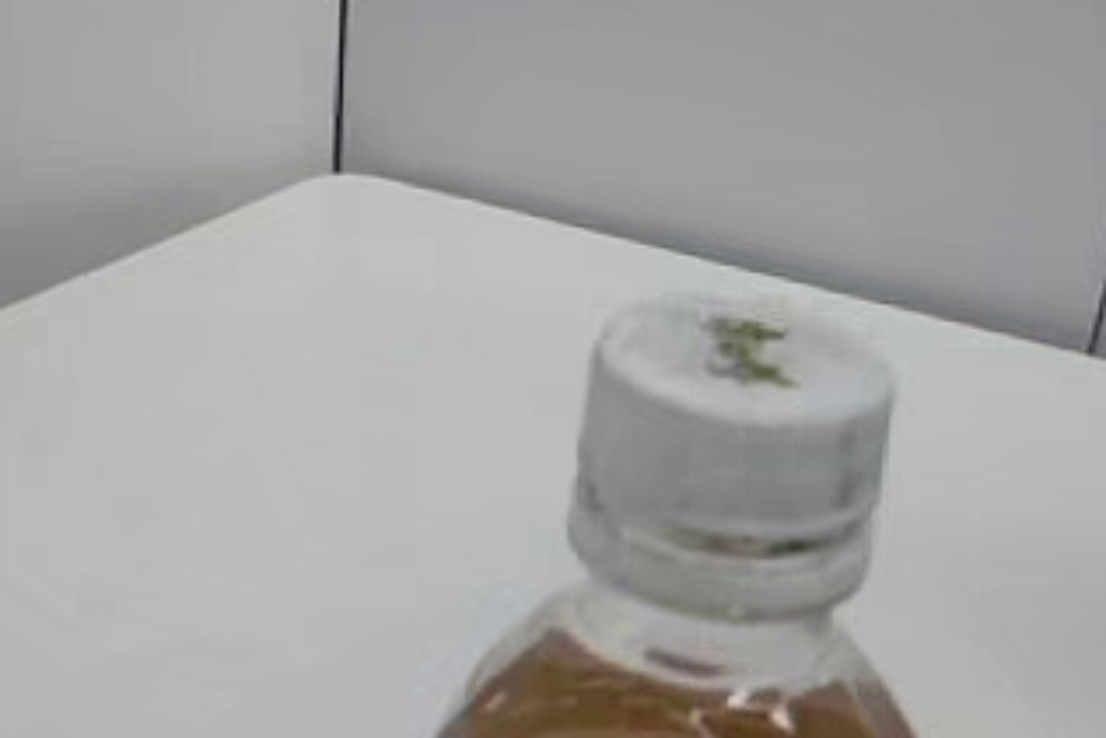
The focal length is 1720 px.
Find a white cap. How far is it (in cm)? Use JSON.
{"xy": [736, 417], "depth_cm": 15.1}
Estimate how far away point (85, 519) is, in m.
0.55
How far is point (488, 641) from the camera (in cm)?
50.7
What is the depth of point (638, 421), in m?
0.15
